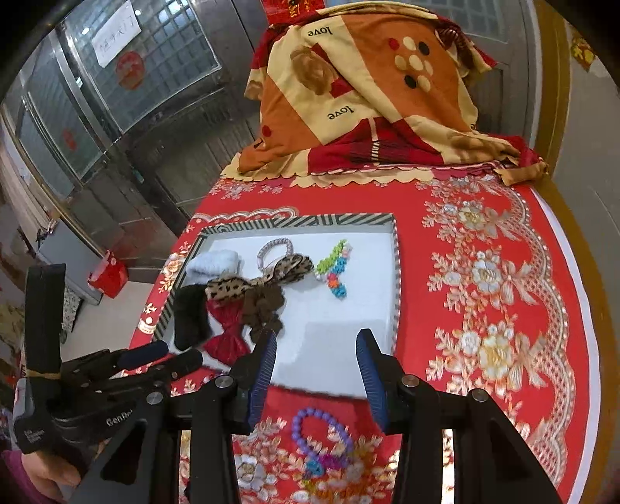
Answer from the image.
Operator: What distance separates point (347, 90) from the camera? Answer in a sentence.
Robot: Point (347, 90) has a depth from the camera of 40.7 centimetres.
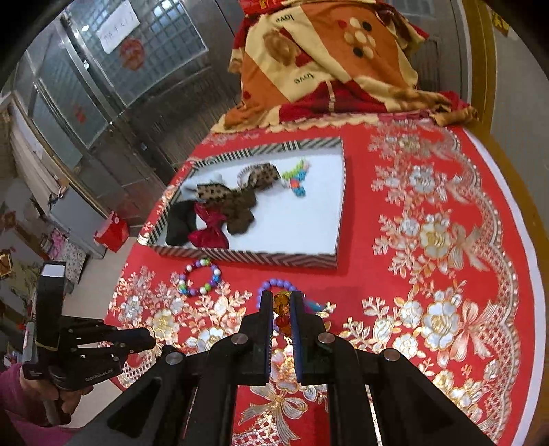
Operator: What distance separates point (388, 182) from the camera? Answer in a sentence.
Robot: Point (388, 182) has a depth from the camera of 28.3 centimetres.
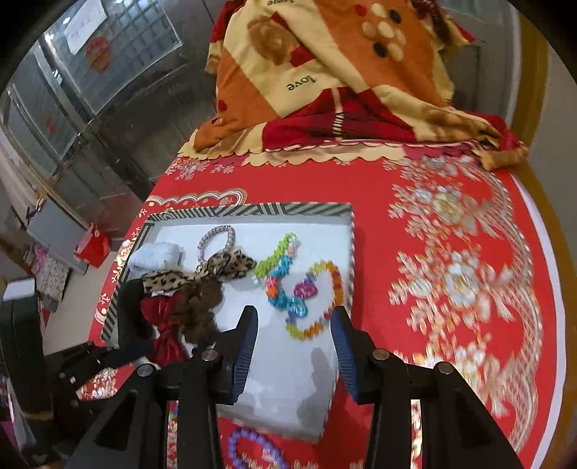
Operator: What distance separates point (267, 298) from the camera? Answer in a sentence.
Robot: Point (267, 298) has a depth from the camera of 22.1 centimetres.
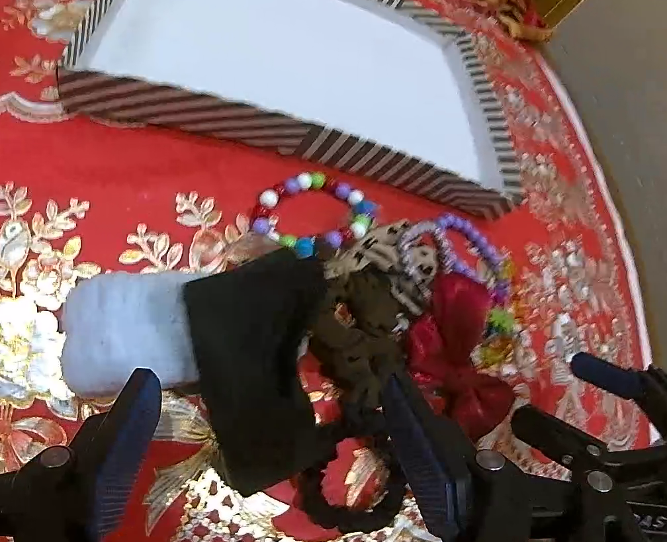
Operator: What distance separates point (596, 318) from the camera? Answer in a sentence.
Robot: Point (596, 318) has a depth from the camera of 37.4 centimetres.
